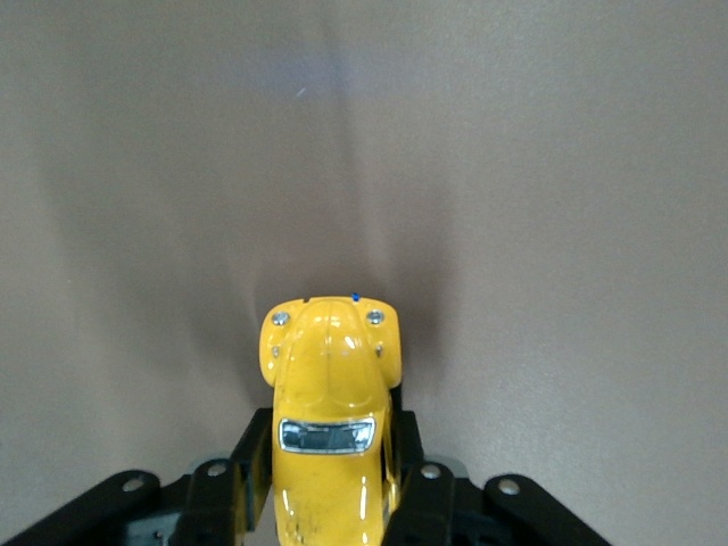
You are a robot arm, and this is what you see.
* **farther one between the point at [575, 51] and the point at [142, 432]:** point at [142, 432]
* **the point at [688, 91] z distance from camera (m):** 0.135
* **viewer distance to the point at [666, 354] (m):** 0.151
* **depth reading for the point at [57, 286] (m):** 0.162
